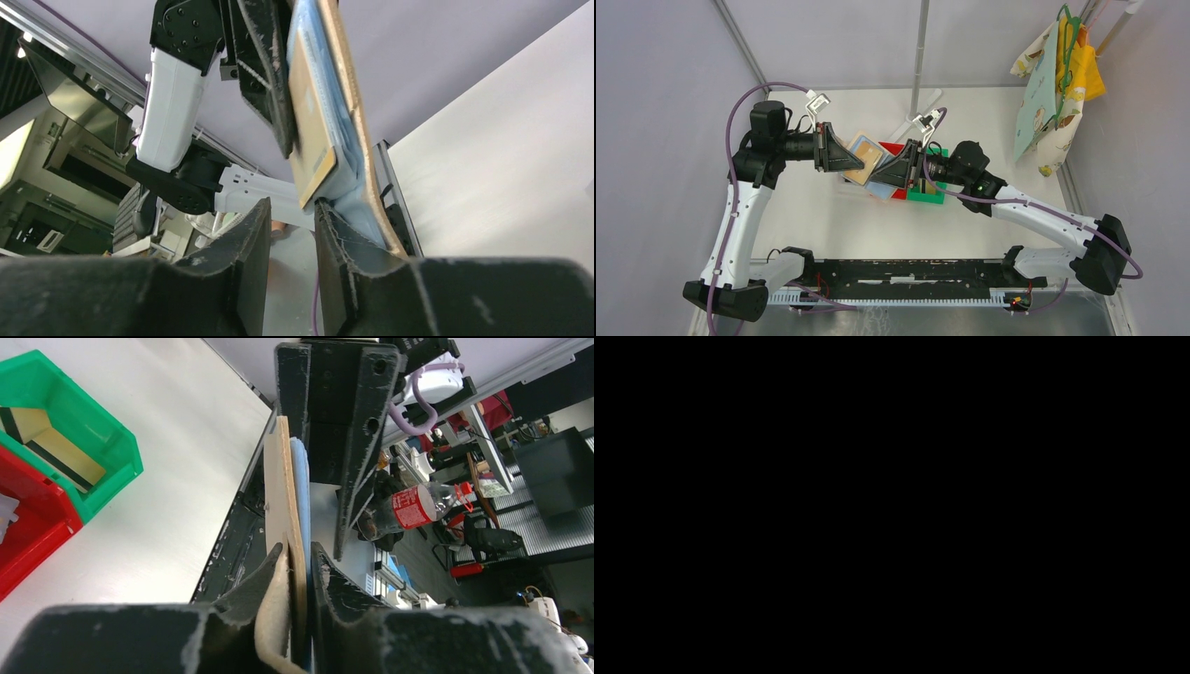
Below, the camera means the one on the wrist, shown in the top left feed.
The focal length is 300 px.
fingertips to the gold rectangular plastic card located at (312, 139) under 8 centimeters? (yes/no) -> yes
